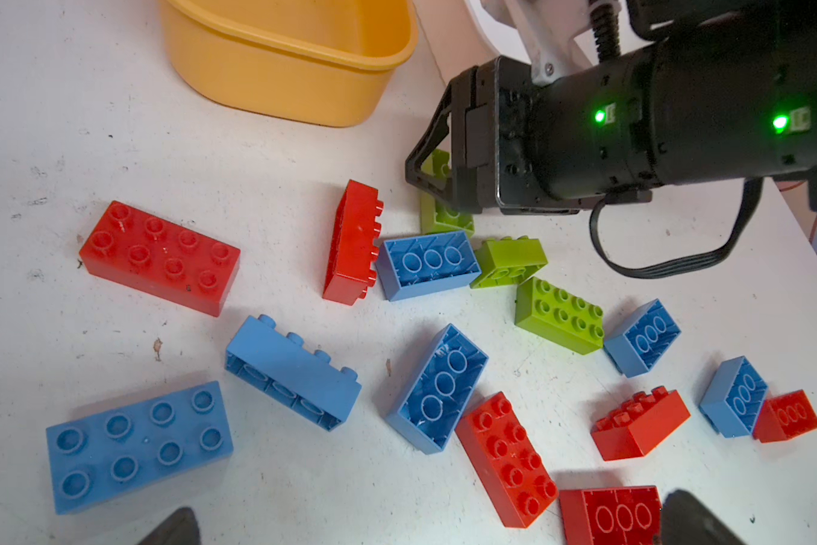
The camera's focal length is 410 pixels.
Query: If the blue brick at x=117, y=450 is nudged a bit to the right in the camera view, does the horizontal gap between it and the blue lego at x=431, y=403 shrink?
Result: Yes
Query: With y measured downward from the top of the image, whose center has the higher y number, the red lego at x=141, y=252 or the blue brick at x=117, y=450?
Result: The blue brick
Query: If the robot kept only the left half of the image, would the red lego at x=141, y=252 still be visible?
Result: Yes
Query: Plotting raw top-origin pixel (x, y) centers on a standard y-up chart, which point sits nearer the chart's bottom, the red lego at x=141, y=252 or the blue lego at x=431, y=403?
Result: The red lego
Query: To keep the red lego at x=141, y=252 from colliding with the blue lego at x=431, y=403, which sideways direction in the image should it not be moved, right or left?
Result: Right
